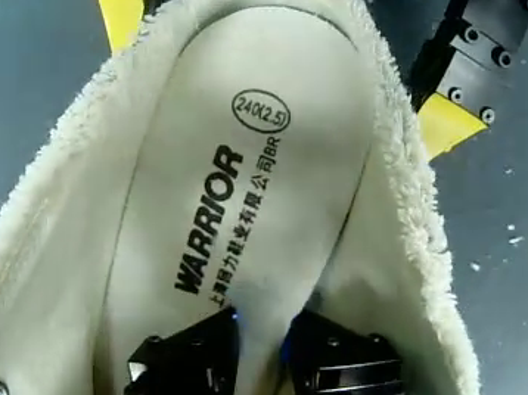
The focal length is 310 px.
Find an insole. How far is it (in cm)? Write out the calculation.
Location: (252, 151)
Opposite edges: (128, 201), (322, 271)
Apparent span = sqrt((322 - 128)^2 + (271 - 201)^2) = 206 px
Actual span: about 6.5 cm
Depth = focal length * actual span / apparent span = 310 * 6.5 / 206 = 9.8 cm
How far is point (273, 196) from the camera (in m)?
0.093
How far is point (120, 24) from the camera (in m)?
0.070
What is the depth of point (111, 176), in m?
0.081
